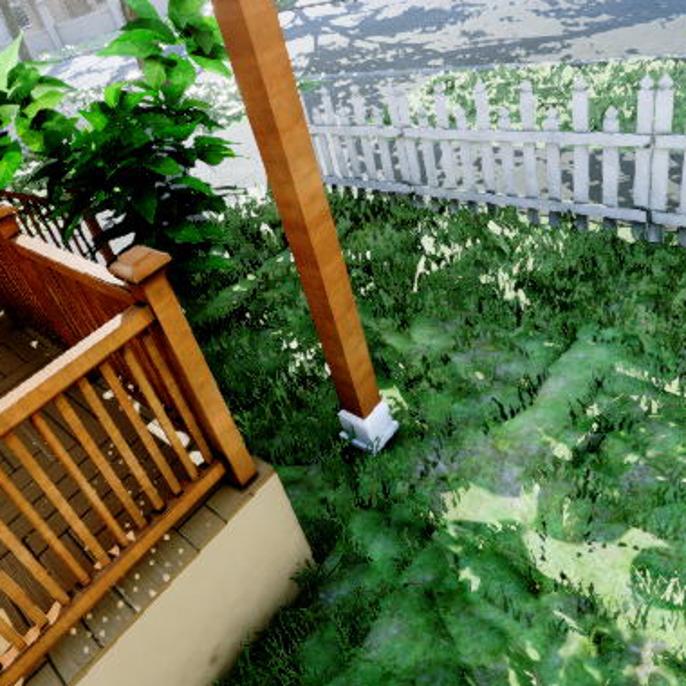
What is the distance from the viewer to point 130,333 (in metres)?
1.79

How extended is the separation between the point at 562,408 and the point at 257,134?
7.34ft

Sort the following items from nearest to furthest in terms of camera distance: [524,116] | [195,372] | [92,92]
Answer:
[195,372], [524,116], [92,92]

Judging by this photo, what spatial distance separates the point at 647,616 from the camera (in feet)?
8.35

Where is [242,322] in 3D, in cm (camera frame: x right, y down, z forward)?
(-84, -19, 467)

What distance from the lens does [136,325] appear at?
1796 millimetres

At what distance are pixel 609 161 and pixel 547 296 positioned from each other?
1.10 metres

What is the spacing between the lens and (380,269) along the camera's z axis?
4842mm

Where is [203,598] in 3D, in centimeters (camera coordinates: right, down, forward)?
(-56, 98, 232)

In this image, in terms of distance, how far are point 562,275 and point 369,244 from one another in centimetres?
162

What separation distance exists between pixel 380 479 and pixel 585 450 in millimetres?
1045

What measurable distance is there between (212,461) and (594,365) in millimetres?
2391

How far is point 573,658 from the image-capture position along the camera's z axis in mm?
2477

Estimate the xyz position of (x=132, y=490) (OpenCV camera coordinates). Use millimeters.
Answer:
(-921, 625, 2500)

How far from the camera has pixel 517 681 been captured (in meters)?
2.45

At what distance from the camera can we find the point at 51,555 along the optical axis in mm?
2329

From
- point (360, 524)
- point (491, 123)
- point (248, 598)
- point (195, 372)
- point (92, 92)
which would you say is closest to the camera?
point (195, 372)

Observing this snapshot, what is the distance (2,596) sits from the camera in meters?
2.23

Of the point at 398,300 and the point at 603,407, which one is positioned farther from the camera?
the point at 398,300

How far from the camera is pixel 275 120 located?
2.19 metres

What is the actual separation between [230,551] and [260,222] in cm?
414

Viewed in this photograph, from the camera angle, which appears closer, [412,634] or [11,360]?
[412,634]

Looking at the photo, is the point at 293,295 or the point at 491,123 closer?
the point at 293,295
